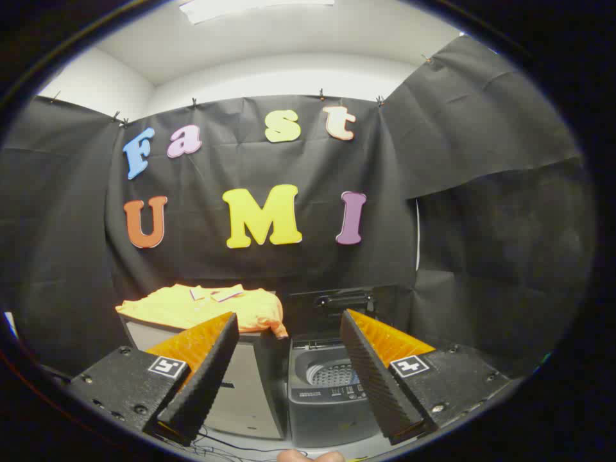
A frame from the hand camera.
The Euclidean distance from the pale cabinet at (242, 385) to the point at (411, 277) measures 36.0 in.
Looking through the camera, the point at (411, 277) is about 36.6 in away.
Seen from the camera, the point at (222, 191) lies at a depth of 34.9 in.
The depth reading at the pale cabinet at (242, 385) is 12.9 in.
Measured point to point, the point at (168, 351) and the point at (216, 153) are 40.6 in apart.
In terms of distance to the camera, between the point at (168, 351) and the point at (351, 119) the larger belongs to the point at (351, 119).
